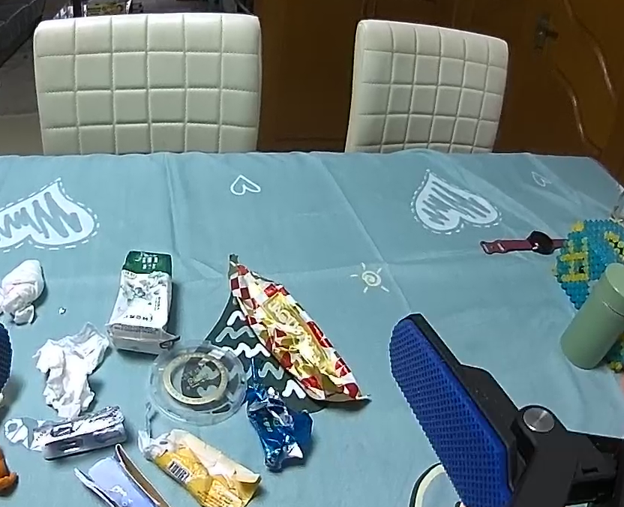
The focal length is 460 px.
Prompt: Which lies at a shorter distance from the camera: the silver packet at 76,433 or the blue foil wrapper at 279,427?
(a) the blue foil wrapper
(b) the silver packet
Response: (b) the silver packet

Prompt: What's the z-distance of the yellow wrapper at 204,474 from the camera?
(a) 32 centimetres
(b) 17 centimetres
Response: (a) 32 centimetres

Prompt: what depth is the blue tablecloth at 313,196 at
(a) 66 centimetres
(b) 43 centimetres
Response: (a) 66 centimetres

